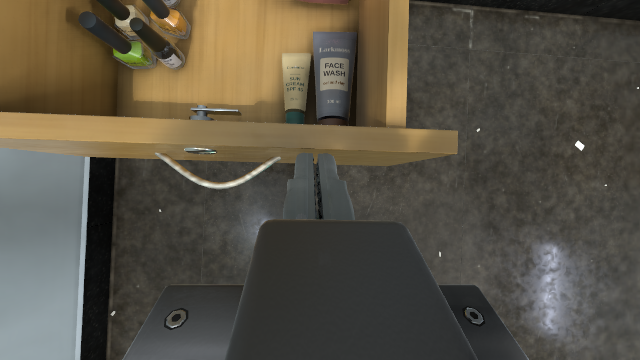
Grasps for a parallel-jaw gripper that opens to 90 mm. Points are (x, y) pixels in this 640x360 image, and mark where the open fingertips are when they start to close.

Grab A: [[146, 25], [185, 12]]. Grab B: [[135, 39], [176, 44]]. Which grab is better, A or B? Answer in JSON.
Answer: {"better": "B", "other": "slips"}

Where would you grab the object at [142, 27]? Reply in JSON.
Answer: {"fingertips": [[144, 56], [170, 31]]}

